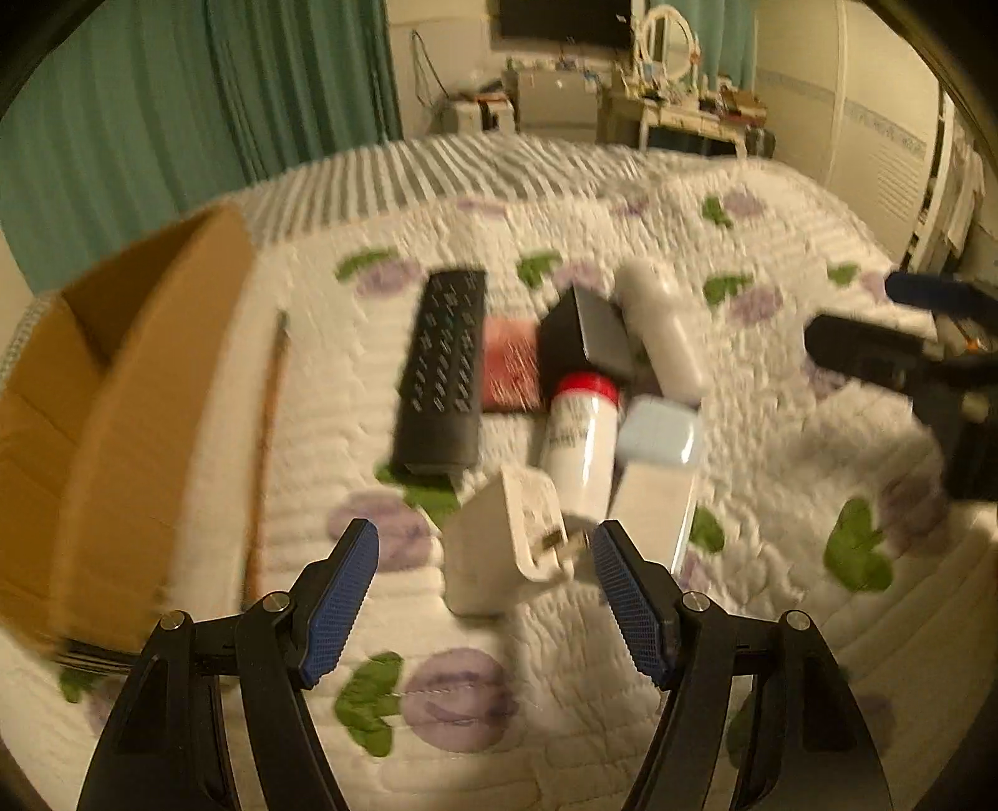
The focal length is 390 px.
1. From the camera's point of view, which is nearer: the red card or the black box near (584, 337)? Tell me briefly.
The black box is nearer.
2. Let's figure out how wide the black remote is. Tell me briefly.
roughly 4.5 centimetres
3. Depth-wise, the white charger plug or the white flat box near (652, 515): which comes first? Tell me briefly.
The white charger plug is in front.
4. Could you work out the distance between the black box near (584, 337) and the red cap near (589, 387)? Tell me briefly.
That's roughly 2.9 centimetres.
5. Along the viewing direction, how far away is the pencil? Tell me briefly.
The pencil sits about 19.5 centimetres away.
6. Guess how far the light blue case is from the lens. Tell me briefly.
Its depth is about 19.1 centimetres.
